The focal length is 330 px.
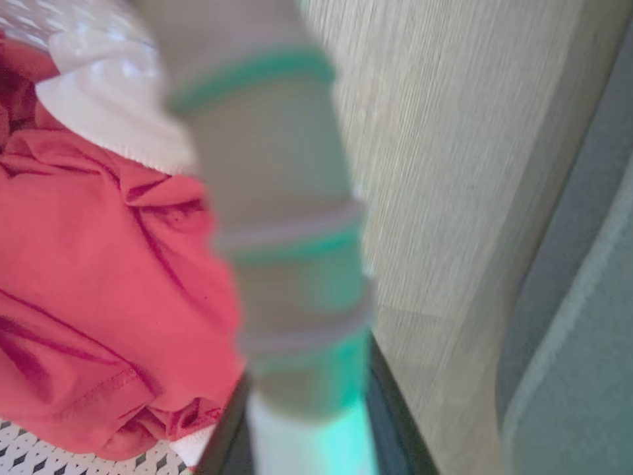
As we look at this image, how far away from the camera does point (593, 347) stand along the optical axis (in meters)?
0.141

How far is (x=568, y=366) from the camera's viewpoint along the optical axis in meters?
0.151

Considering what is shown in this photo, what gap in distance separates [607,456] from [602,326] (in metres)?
0.051

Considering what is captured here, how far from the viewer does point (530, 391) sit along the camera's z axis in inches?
6.73

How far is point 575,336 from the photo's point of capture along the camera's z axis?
0.151 meters

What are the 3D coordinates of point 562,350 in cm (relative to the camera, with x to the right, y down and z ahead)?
(11.9, 5.5, 15.6)

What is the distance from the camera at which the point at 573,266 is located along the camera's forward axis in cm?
16.4

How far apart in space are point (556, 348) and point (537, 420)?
0.124 ft

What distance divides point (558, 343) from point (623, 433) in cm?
4.6

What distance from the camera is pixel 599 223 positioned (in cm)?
15.3

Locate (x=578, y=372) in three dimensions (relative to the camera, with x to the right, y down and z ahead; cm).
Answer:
(11.9, 6.1, 14.6)

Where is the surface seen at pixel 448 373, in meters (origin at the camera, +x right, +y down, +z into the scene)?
(0.121, 0.125, 0.300)

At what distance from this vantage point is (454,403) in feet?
1.008

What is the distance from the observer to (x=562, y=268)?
17.3cm

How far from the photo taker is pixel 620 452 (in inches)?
4.68

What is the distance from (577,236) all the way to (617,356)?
6.3 centimetres
